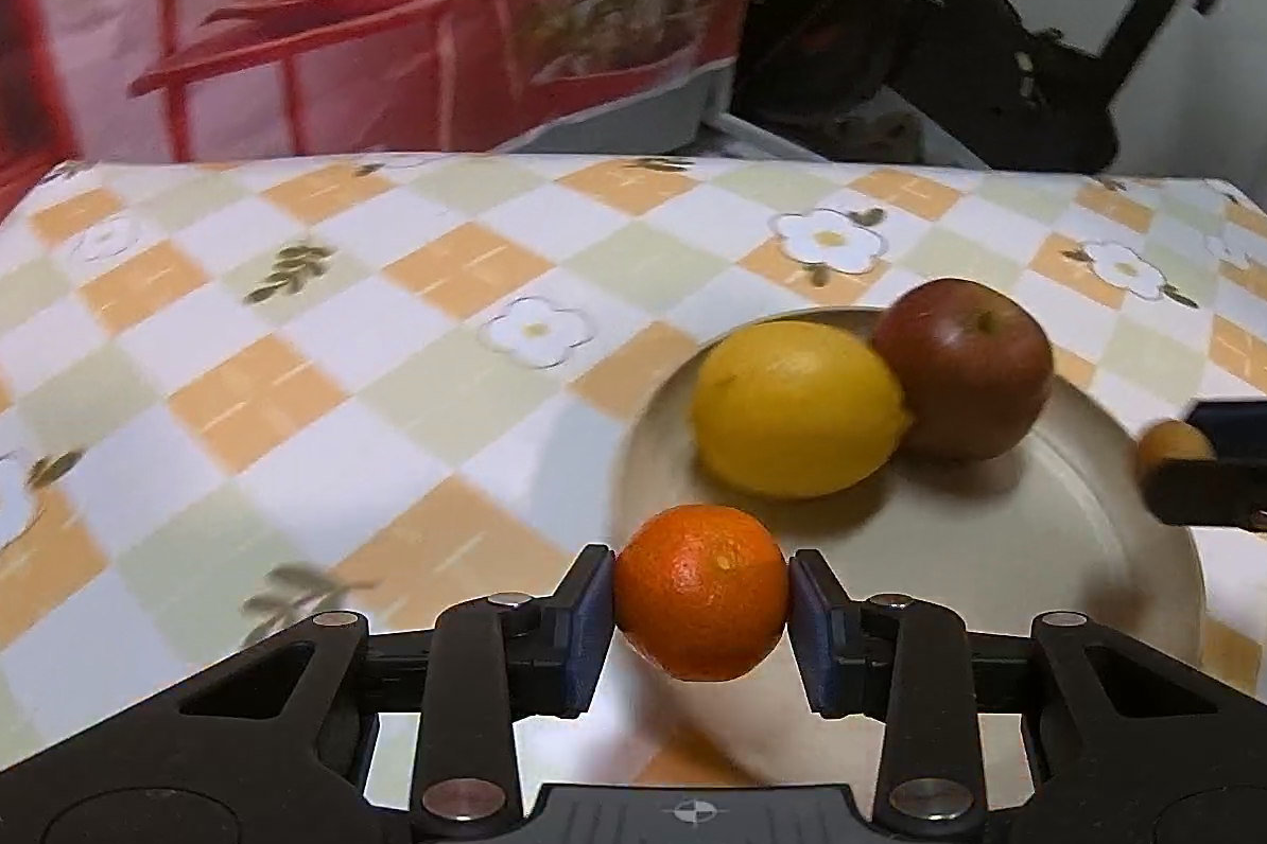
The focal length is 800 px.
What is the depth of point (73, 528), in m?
0.208
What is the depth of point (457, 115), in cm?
88.5
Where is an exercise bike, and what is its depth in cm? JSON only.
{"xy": [1011, 13], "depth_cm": 94.0}
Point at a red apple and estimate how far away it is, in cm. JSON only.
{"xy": [969, 368], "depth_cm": 24.3}
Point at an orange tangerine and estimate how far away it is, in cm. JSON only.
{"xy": [700, 591], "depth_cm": 13.8}
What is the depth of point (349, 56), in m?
0.714
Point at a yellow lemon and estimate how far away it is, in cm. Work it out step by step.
Location: (799, 407)
Edge pixels: (692, 429), (900, 390)
Size in the image = √((900 − 692)² + (429 − 390)²) = 212 px
True size ≈ 6.5 cm
Distance = focal length × true size / size in the image = 800 × 6.5 / 212 = 24.5 cm
